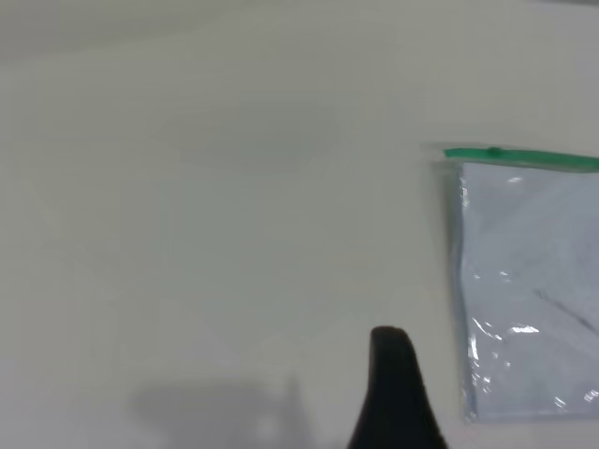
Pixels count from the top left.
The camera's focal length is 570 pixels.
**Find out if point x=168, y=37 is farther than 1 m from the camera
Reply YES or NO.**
NO

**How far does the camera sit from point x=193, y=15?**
Estimated at 55.7 cm.

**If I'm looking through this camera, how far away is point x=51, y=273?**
Roughly 47.3 cm from the viewpoint.

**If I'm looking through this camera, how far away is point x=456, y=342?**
Its depth is about 48.7 cm.

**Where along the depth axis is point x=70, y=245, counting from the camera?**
48.2 cm, roughly.

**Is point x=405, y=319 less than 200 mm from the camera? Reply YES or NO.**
NO

